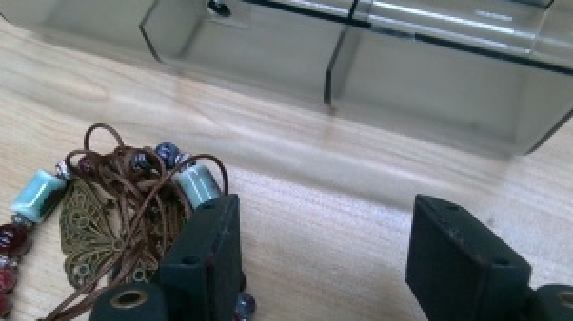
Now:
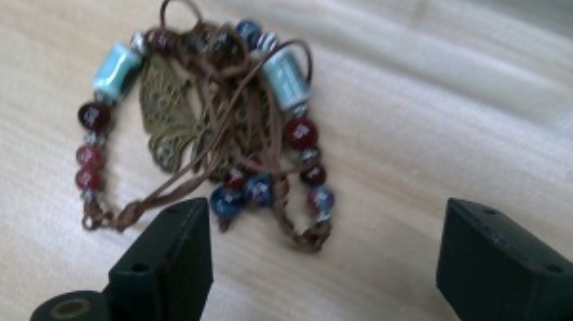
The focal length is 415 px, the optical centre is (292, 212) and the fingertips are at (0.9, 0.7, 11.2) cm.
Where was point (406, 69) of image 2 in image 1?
[316, 180]
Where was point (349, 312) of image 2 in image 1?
out of view
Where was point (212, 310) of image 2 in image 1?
out of view
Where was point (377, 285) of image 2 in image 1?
out of view
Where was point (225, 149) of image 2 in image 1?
[141, 258]
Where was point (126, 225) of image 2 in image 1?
out of view
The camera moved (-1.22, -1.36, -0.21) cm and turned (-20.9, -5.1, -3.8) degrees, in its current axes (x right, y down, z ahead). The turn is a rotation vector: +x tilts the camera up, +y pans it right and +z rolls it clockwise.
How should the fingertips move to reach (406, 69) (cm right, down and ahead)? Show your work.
In image 1: (316, 180)
Lens distortion: small
Without the rotation = (316, 180) rotated by (20.9, 5.1, 3.8) degrees = (366, 18)
Disparity in y = 18 - 69 = -51 px
Pixels from centre = 18 - 212 = -194 px
Depth = (focal length * move down - pixels from centre * move ahead) / disparity = (415 * (-1.36) - (-194) * (-0.21)) / (-51) = (-564.4 - 40.74) / (-51) = -605.14 / (-51) = 11.9 cm
Right of the camera = (x - centre x) * depth / focal length = (406 - 292) * 11.9 / 415 = 3.3 cm
Down from the camera = (y - centre y) * depth / focal length = (69 - 212) * 11.9 / 415 = -4.1 cm
From the fingertips = (right, down, depth) - fingertips = (3.3, -4.1, 11.9) - (0.9, 0.7, 11.2) = (2.4, -4.8, 0.7) cm
If I closed now, would that point be between the fingertips? no
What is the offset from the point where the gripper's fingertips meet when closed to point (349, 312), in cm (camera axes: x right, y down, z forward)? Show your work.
In image 1: out of view, so can't triangulate
Depth: about 12.3 cm
Right of the camera = (x - centre x) * depth / focal length = (349 - 292) * 12.3 / 415 = 1.7 cm
Down from the camera = (y - centre y) * depth / focal length = (312 - 212) * 12.3 / 415 = 3.0 cm
From the fingertips = (right, down, depth) - fingertips = (1.7, 3.0, 12.3) - (0.9, 0.7, 11.2) = (0.8, 2.3, 1.1) cm
If I closed now, would that point be between the fingertips? no
